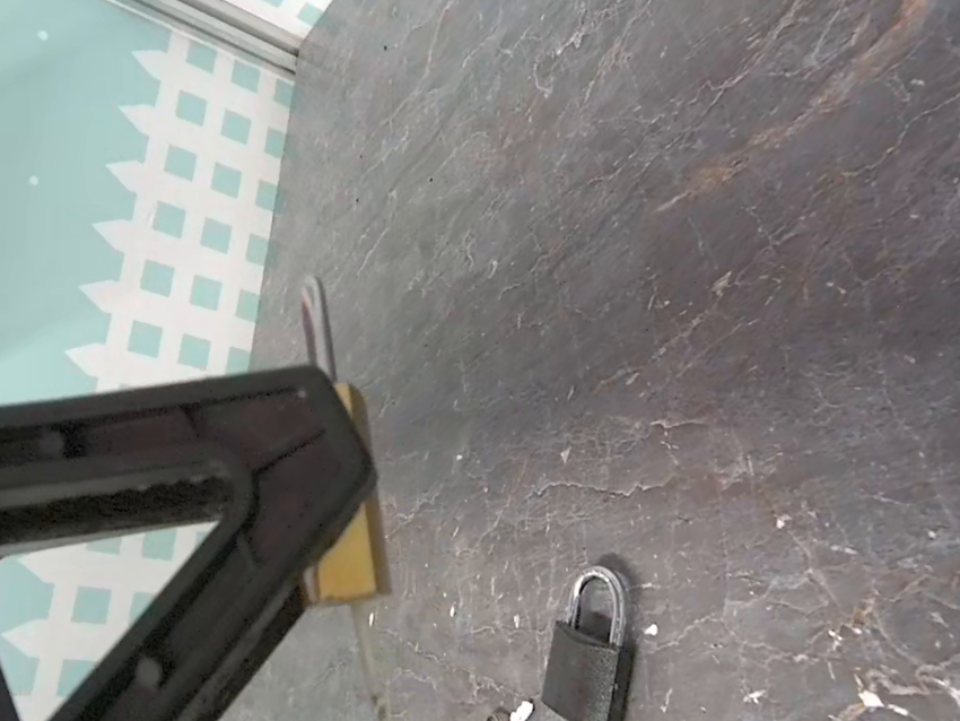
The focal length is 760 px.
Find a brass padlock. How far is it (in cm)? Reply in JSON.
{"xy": [351, 556], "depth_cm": 9.0}
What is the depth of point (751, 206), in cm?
25.6
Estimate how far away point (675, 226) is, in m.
0.284
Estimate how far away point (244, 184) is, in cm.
83.0
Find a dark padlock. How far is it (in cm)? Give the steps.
Location: (594, 661)
Endpoints: (551, 644), (633, 656)
Apparent span = √((633 - 551)² + (656 - 644)²) = 83 px
Physical span ≈ 3.0 cm
Distance = focal length × physical span / apparent span = 760 × 3.0 / 83 = 27.5 cm
